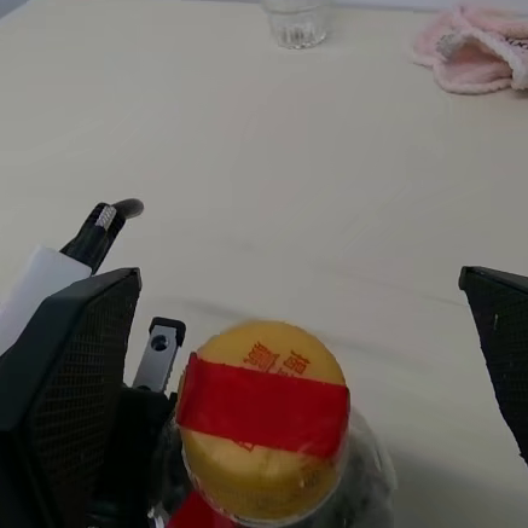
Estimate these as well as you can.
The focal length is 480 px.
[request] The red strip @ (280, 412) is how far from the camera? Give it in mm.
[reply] Close to 89 mm.
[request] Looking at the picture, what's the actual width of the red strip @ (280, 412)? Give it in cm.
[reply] 1.3 cm wide.
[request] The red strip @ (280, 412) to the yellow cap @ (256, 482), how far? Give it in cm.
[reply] Best guess: 1.3 cm.
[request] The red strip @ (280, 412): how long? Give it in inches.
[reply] Approximately 1.3 in.
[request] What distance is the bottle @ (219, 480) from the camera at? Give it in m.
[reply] It's about 0.086 m away.
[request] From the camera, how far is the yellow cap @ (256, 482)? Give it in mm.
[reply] Depth: 83 mm.
